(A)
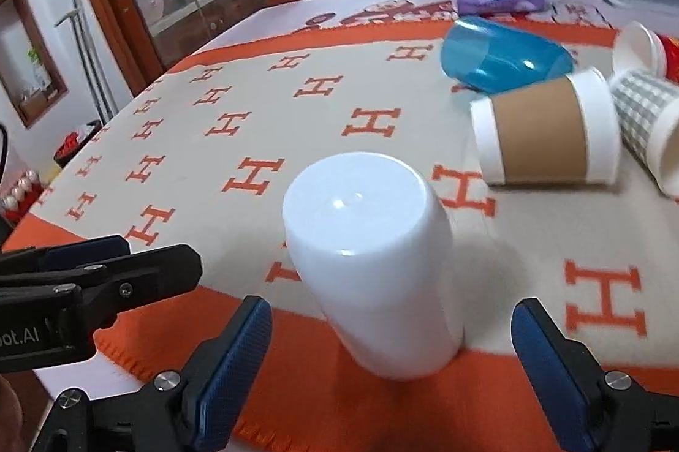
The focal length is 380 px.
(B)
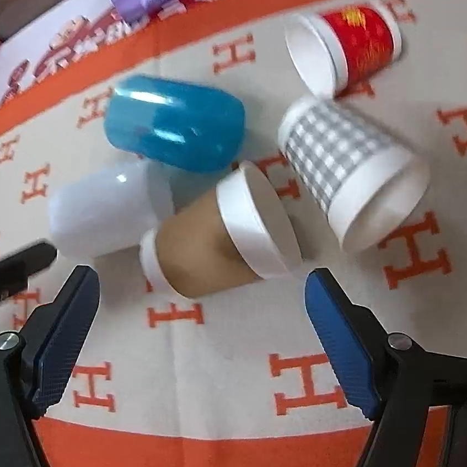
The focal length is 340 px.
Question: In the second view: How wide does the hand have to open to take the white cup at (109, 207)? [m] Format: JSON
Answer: {"result_m": 0.065}

